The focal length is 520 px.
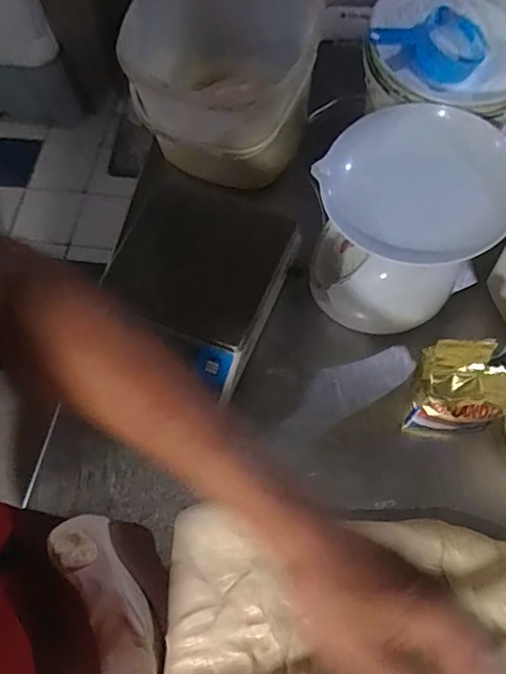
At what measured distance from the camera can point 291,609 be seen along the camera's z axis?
497mm

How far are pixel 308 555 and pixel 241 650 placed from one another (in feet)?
0.91

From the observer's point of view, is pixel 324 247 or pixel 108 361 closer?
pixel 108 361

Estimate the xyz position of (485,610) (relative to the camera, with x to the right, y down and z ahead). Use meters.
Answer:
(0.236, 0.279, 0.485)

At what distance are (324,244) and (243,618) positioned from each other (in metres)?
0.46

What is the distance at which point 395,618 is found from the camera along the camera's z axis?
0.27m

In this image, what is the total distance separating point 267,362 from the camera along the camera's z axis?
0.64 metres

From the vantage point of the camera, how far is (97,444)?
0.62m

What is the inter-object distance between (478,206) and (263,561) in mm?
413

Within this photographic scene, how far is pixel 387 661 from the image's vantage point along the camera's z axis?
26.0 cm

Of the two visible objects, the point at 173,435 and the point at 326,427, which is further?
the point at 326,427

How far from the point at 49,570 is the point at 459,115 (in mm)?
641

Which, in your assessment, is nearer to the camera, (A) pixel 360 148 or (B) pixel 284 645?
(B) pixel 284 645

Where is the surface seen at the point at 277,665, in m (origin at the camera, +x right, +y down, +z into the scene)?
(0.024, 0.324, 0.473)

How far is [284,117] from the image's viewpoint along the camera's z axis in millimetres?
652

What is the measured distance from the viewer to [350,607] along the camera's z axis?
268mm

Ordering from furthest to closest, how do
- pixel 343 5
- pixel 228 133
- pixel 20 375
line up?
1. pixel 343 5
2. pixel 20 375
3. pixel 228 133

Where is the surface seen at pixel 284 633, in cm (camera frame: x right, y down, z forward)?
(3.1, 29.8, 48.6)

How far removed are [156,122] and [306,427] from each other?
0.44 m

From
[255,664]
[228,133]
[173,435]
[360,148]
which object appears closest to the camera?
[173,435]

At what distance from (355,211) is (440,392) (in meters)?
0.20

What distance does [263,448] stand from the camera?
590mm

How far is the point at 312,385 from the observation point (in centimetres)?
63.3
